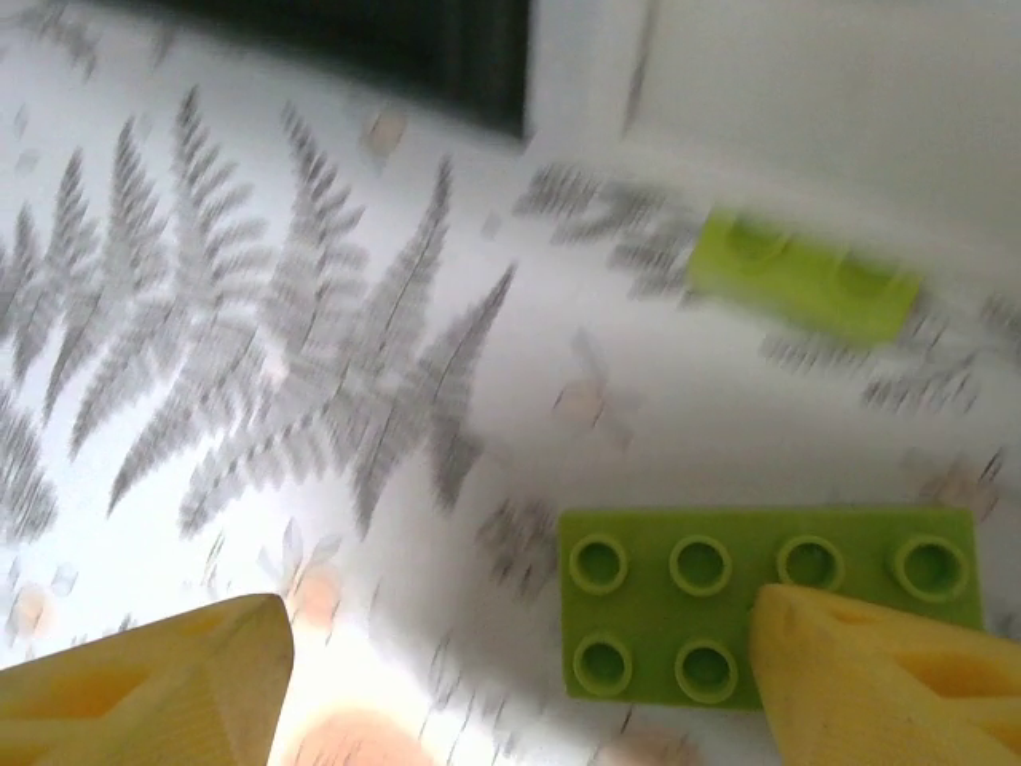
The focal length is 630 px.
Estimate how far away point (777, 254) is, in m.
0.092
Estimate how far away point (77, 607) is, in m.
0.147
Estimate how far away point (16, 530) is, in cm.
15.4
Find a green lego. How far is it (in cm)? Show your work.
Position in the image: (827, 288)
Edges: (697, 245), (908, 314)
Span in pixels = √((908 − 697)² + (314 − 245)²) = 222 px
Real span ≈ 3.1 cm
Depth = focal length × real span / span in pixels = 630 × 3.1 / 222 = 8.8 cm
